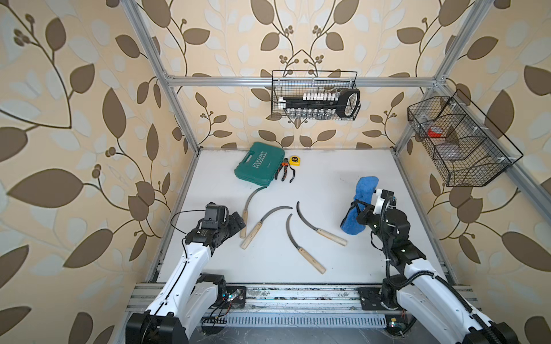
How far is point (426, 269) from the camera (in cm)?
54.3
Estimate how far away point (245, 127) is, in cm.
115.7
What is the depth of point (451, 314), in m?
0.460
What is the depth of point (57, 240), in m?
0.518
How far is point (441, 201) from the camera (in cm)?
93.5
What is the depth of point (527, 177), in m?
0.577
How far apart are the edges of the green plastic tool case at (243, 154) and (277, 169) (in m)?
0.216
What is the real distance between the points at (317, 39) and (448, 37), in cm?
50.5
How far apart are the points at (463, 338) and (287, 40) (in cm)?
100.3
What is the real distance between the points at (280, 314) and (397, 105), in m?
1.043
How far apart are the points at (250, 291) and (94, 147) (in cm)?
68.7
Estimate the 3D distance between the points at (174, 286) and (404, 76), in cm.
111.8
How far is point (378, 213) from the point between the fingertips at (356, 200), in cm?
10.8
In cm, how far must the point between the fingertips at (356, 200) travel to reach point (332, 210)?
17.5
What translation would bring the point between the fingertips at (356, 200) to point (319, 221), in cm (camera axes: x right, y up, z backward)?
-12.2, -11.0, -11.8
